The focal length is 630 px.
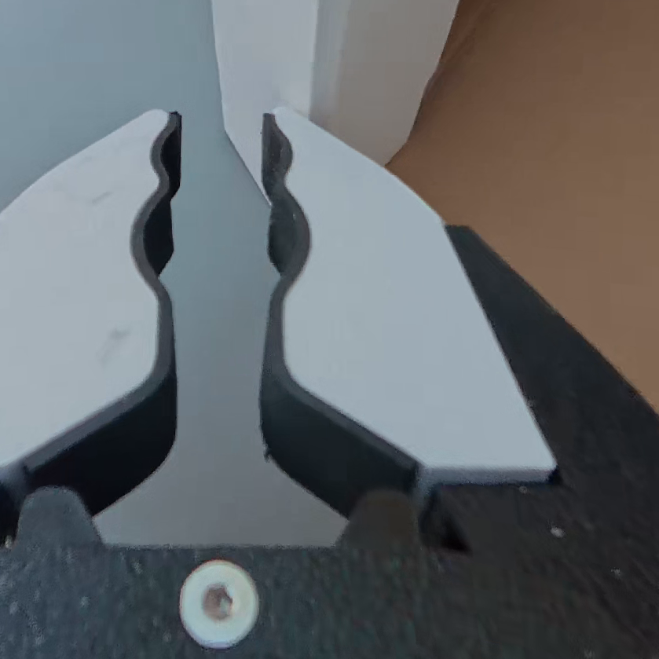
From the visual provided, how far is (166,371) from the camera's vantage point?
73mm

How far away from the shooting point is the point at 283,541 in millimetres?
168

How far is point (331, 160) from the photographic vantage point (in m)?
0.105

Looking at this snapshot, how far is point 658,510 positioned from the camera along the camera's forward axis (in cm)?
7.1

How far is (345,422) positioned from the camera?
0.072 m

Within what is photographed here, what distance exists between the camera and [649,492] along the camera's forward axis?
72mm

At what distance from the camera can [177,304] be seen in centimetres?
18.3

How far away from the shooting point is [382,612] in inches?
2.23

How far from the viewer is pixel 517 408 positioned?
0.076 m
